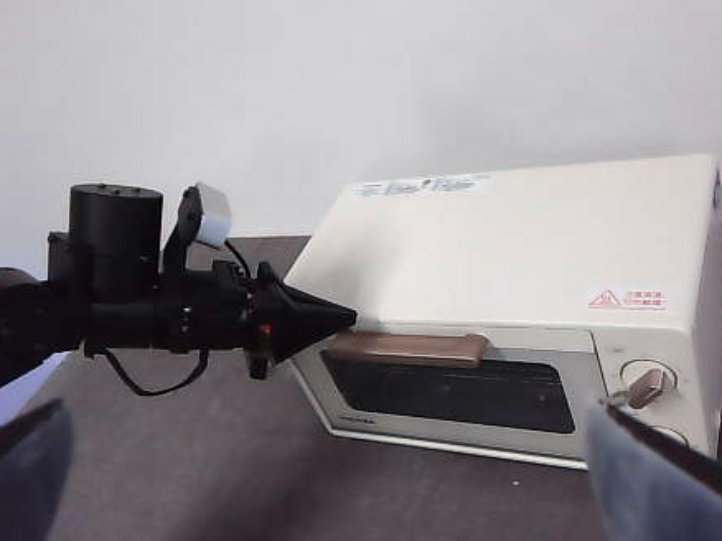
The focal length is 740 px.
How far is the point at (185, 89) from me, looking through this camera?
1044 mm from the camera.
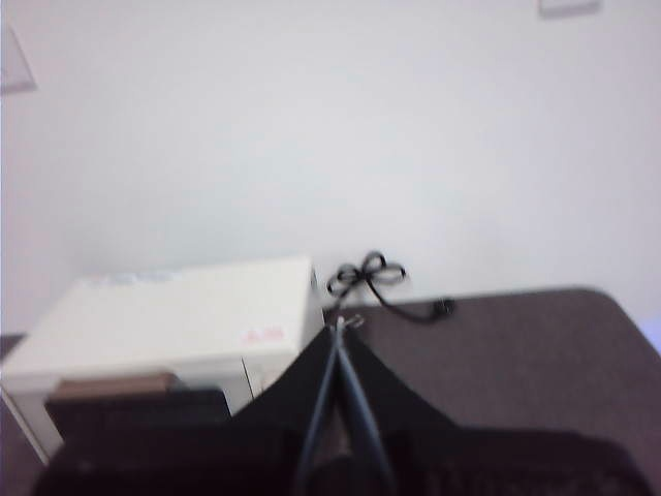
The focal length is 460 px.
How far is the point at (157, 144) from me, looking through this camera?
785 mm from the camera.
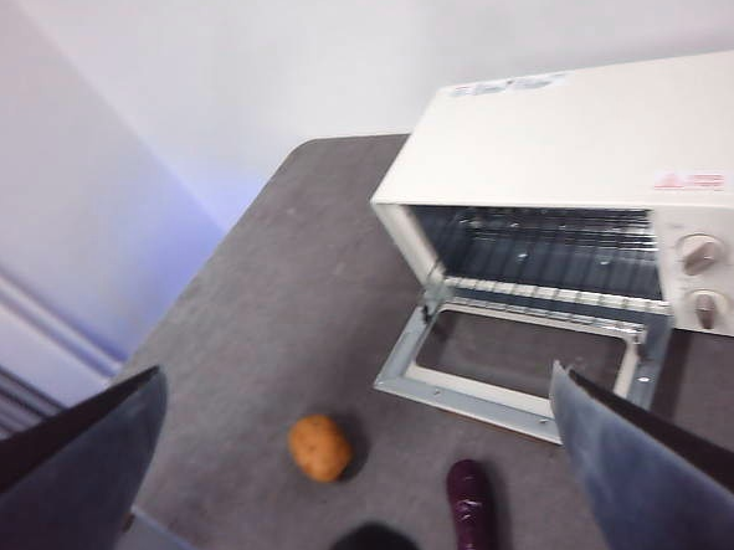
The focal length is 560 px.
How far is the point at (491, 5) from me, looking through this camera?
796 mm from the camera.
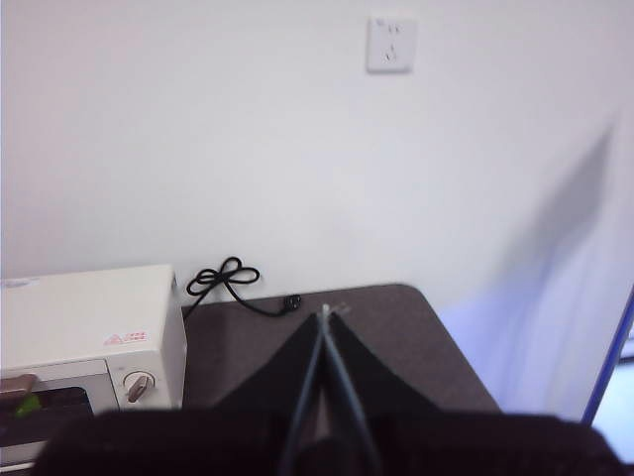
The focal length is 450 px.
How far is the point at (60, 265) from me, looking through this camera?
858 mm from the camera.
